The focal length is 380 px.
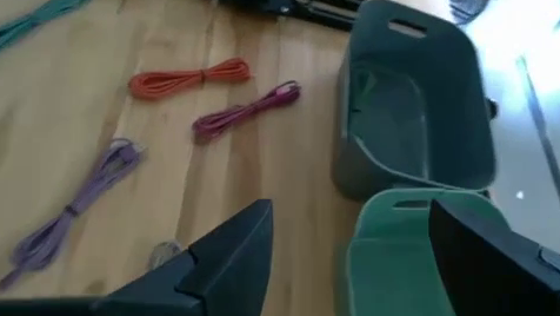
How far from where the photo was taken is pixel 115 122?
0.477 m

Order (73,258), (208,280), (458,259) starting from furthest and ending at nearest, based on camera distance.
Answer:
1. (73,258)
2. (458,259)
3. (208,280)

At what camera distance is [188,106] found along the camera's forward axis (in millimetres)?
510

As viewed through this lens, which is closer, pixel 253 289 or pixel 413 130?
pixel 253 289

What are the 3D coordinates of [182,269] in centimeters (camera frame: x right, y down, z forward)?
(-1.6, 1.9, 6.8)

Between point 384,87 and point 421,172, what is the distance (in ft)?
0.501

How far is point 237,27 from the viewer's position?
0.592 metres

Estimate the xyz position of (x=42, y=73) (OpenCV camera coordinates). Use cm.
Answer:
(-28.0, -10.1, 48.3)

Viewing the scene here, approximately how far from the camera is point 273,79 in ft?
1.854

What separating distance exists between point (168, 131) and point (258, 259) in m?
0.425

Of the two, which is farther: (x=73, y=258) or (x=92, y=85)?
(x=92, y=85)

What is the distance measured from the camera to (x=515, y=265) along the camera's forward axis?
0.211 feet

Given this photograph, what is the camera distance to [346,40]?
64.1 centimetres

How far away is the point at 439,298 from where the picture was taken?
1.527 feet

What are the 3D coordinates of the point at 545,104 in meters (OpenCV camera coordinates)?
(1.562, -0.315, 2.082)

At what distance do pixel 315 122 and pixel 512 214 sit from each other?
5.070 ft

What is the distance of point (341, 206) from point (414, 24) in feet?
0.968

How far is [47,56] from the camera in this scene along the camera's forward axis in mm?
494

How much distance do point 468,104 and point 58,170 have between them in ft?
1.686

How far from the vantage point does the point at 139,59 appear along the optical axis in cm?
52.4

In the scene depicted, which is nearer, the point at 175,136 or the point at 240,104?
the point at 175,136

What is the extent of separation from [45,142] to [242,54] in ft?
0.896

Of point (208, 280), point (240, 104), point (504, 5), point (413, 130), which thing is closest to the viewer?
point (208, 280)
